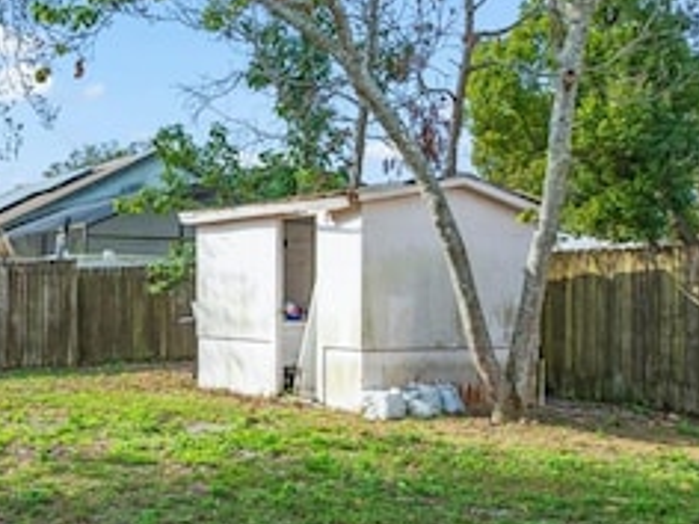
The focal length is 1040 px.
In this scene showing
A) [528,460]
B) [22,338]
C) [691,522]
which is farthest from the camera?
[22,338]

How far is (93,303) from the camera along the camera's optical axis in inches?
553

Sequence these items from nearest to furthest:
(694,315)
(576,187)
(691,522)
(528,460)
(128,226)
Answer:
(691,522) < (528,460) < (694,315) < (576,187) < (128,226)

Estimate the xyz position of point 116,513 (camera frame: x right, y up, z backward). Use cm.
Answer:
(-114, -125, -499)

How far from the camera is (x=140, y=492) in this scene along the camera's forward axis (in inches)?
216

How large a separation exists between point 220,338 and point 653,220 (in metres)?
7.54

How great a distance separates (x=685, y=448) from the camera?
27.0ft

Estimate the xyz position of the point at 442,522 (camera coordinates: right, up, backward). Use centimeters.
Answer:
(44, -129, -529)

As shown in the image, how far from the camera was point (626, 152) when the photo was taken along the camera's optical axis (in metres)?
15.8

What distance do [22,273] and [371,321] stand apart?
572cm

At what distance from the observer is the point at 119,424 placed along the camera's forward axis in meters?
8.03

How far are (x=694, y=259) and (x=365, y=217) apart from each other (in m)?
2.97

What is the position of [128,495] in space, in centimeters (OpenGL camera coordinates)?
(-117, -125, -539)

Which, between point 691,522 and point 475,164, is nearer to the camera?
point 691,522

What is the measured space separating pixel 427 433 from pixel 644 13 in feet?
29.6

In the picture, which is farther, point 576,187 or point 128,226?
point 128,226

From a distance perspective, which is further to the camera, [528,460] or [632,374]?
[632,374]

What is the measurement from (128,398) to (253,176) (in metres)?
4.62

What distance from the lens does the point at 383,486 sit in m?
6.12

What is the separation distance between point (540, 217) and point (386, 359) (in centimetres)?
185

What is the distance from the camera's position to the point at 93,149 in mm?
31036

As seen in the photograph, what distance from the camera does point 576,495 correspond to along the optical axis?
6.17 metres

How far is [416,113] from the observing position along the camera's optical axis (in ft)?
45.0
